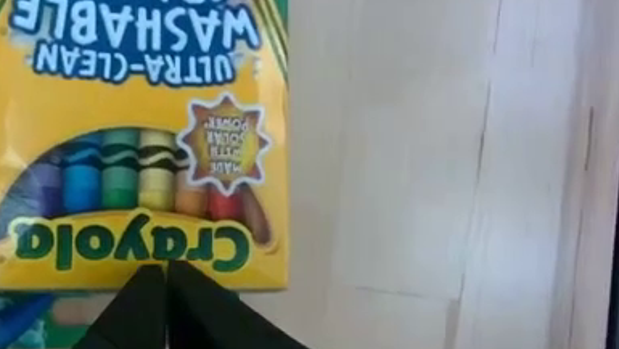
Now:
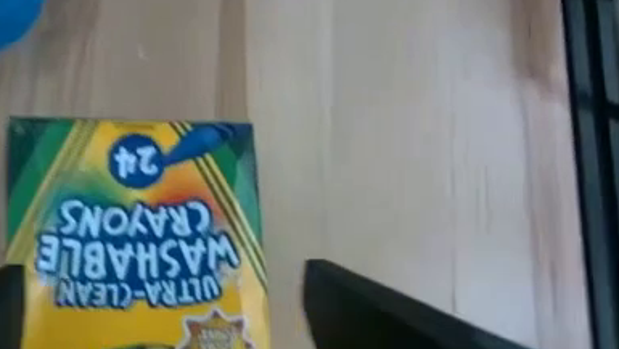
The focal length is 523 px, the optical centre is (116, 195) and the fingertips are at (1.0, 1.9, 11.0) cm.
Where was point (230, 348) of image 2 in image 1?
[241, 141]
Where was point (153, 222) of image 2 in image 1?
out of view
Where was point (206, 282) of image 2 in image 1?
[218, 62]
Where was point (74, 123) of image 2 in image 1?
out of view
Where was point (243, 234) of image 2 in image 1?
[267, 10]
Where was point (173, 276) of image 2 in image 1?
[180, 51]
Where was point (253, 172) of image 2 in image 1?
out of view
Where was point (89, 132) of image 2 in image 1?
out of view
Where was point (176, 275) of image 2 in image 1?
[182, 50]
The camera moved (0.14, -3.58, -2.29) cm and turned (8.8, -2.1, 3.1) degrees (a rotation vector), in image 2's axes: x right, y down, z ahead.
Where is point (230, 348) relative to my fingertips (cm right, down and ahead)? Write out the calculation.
Same point in image 1: (241, 141)
Lens distortion: small
With the camera's turn undone = (241, 141) rotated by (-8.8, 2.1, -3.1) degrees = (260, 214)
Shift in y = 214 - 348 = -134 px
Pixels from centre = 214 - 195 = 19 px
Depth = (focal length * move down - pixels from centre * move ahead) / shift = (523 * (-3.58) - 19 * (-2.29)) / (-134) = (-1872.34 - (-43.51)) / (-134) = -1828.83 / (-134) = 13.6 cm
Right of the camera = (x - centre x) * depth / focal length = (230 - 116) * 13.6 / 523 = 3.0 cm
Down from the camera = (y - centre y) * depth / focal length = (348 - 195) * 13.6 / 523 = 4.0 cm
Offset = (right, down, depth) - fingertips = (3.0, 4.0, 13.6) - (1.0, 1.9, 11.0) = (2.0, 2.1, 2.6) cm
Between the fingers? no
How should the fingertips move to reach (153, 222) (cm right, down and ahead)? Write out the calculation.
Same point in image 1: out of view, so can't triangulate
Depth by eye ~ 14.0 cm
Right of the camera = (x - centre x) * depth / focal length = (153 - 116) * 14.0 / 523 = 1.0 cm
Down from the camera = (y - centre y) * depth / focal length = (222 - 195) * 14.0 / 523 = 0.7 cm
Offset = (right, down, depth) - fingertips = (1.0, 0.7, 14.0) - (1.0, 1.9, 11.0) = (0.0, -1.2, 3.0) cm
Between the fingers? no
